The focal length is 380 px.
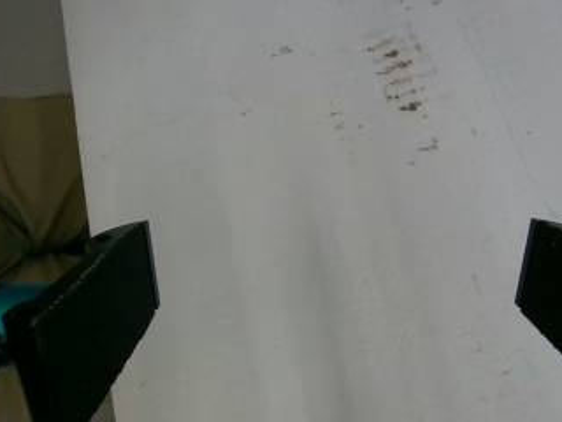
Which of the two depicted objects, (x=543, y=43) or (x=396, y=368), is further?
(x=543, y=43)

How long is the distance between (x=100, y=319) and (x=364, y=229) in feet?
0.653

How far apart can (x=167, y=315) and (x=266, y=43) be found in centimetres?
21.0

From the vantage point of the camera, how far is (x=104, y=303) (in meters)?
0.076

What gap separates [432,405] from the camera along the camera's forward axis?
0.223 metres

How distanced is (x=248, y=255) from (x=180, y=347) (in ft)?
0.231

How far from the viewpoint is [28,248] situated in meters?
0.429

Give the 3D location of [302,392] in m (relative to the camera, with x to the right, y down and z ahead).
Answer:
(0.013, 0.109, 0.229)

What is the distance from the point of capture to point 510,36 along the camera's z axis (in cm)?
28.3

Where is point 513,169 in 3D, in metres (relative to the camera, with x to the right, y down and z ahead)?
(0.161, -0.029, 0.257)

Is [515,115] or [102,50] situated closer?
[515,115]

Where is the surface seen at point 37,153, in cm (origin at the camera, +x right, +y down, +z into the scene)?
(-25.5, -6.0, 40.8)

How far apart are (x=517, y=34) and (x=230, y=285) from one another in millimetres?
283

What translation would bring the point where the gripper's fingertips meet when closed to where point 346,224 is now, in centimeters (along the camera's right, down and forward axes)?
(3.1, 0.2, 14.1)

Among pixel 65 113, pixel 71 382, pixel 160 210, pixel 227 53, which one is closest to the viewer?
pixel 71 382

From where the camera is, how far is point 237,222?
25.8 centimetres

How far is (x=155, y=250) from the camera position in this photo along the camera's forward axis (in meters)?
0.256

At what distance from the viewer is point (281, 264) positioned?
24.9 centimetres

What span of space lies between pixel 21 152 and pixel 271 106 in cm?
29.1

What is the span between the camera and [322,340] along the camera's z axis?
0.774 feet

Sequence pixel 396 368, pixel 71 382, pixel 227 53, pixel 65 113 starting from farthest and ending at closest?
pixel 65 113 → pixel 227 53 → pixel 396 368 → pixel 71 382

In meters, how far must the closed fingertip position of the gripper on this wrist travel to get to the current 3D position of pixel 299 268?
0.139

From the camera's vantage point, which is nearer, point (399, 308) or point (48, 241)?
point (399, 308)

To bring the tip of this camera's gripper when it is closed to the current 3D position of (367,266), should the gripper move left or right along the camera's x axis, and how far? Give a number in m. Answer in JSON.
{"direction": "right", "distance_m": 0.044}

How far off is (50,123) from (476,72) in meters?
0.417

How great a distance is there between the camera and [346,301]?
241 mm

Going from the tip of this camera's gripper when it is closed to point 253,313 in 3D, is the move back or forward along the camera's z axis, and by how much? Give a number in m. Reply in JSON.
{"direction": "forward", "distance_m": 0.130}
